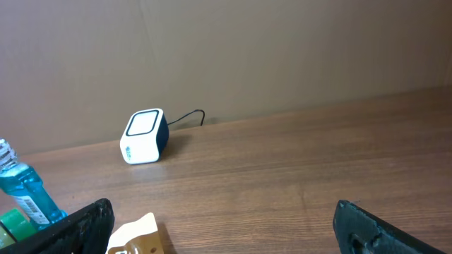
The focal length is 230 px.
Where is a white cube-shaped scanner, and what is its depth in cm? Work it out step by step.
Position in the image: (146, 132)
Opposite edges: (120, 139), (168, 133)
Size in pixels = sqrt((168 - 120)**2 + (139 - 133)**2) = 48 px
Physical size ~ 10.9 cm
Distance from the camera = focal length * physical size / size in pixels = 230 * 10.9 / 48 = 52.2 cm
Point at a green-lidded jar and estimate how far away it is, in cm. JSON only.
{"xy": [18, 229], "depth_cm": 32.6}
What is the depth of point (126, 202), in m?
0.412
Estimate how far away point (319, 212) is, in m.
0.308
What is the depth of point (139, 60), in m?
0.589
